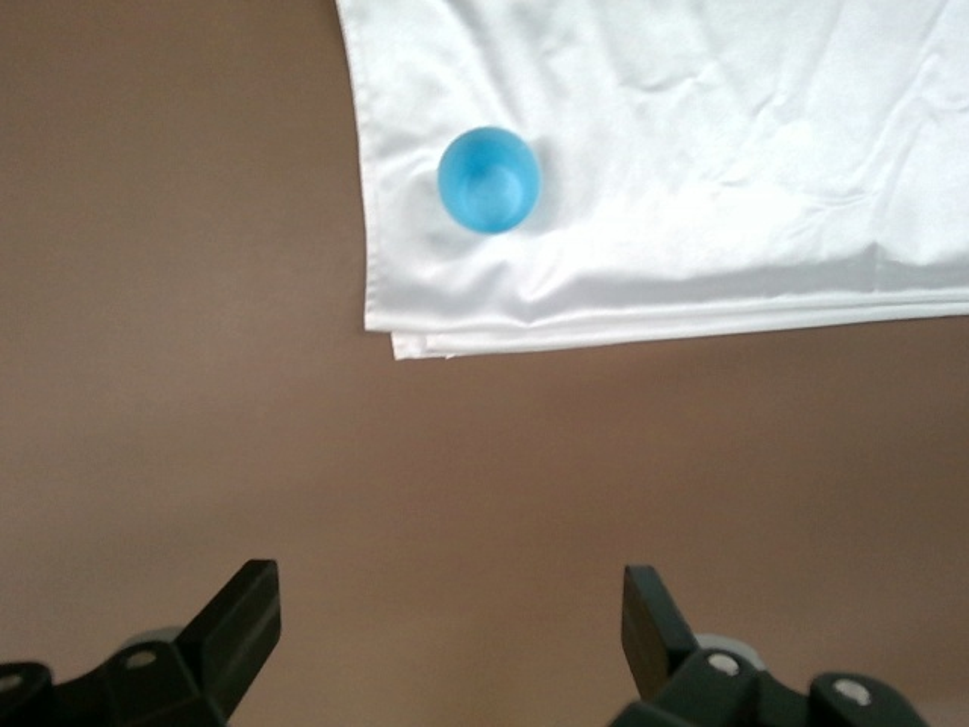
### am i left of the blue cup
yes

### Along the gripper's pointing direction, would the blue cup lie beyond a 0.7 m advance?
no

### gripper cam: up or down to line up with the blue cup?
up

